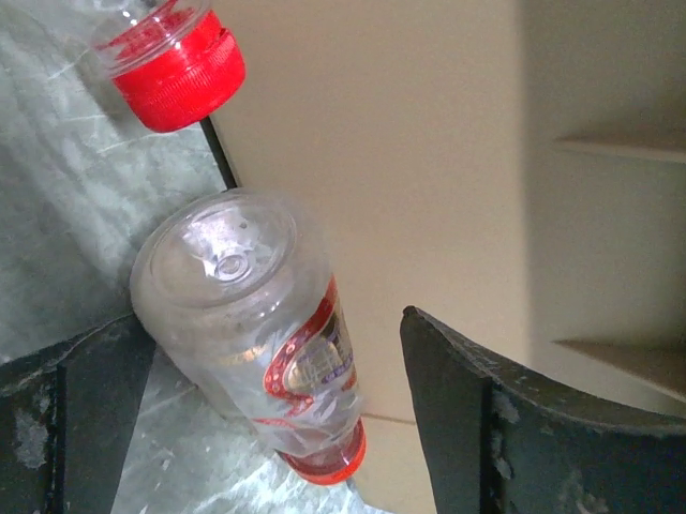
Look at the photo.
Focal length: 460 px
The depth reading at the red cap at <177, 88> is 4 inches.
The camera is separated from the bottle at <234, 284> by 5 inches.
